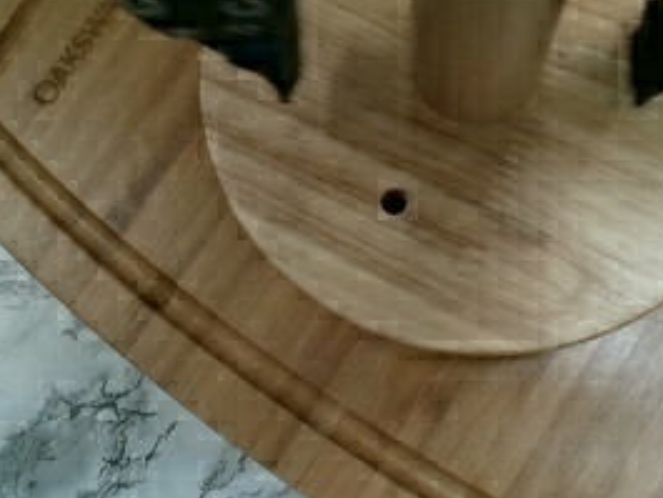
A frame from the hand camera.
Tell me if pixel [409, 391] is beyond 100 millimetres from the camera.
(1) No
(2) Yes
(2) Yes
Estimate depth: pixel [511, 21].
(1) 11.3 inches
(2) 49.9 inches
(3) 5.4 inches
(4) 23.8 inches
(3) 5.4 inches
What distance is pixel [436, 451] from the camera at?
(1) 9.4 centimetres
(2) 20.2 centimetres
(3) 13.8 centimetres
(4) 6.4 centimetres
(2) 20.2 centimetres
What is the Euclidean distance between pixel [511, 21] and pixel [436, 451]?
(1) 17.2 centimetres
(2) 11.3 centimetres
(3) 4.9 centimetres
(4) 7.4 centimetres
(2) 11.3 centimetres
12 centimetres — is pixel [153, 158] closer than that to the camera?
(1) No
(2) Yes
(1) No
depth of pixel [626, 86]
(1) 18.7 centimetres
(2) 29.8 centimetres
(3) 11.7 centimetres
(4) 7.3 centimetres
(1) 18.7 centimetres
